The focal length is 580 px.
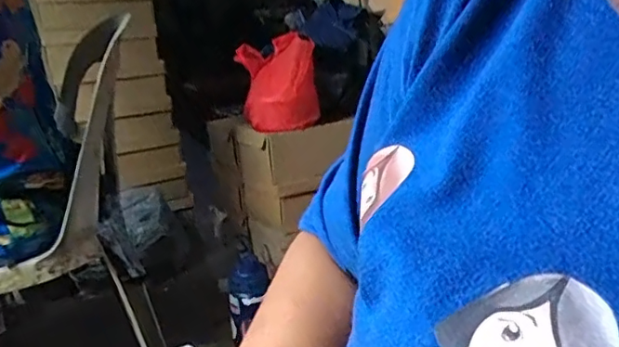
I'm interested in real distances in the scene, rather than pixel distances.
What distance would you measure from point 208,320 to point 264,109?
1002 mm

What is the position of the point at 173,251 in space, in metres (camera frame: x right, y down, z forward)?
(-0.412, 0.237, 1.747)

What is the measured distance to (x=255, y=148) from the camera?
1.255 m

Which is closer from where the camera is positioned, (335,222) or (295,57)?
(335,222)

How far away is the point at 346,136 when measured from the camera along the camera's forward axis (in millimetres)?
1248

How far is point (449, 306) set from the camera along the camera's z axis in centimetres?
16.7

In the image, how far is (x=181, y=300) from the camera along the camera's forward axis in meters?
1.756

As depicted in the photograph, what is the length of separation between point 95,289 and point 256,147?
64.5 centimetres

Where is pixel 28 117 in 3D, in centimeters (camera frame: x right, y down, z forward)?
(-43.0, -8.6, 88.4)

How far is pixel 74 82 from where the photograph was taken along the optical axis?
1.299m

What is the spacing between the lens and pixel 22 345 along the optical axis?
3.858 feet

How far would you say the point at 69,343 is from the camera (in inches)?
48.64

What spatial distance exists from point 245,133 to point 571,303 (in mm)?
1140

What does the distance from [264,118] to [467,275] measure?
96.1 cm

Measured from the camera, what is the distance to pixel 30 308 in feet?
4.493

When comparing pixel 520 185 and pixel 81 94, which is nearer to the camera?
pixel 520 185

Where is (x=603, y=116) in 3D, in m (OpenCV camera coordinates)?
(0.085, -0.017, 0.167)

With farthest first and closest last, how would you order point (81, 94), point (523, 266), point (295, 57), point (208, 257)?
point (208, 257)
point (81, 94)
point (295, 57)
point (523, 266)

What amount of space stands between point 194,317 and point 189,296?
0.318 ft

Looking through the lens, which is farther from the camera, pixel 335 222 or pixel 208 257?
pixel 208 257

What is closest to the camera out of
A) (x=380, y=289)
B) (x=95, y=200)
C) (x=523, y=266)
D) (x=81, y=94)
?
(x=523, y=266)

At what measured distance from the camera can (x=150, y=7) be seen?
2.164 metres

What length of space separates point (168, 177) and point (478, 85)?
1846 millimetres
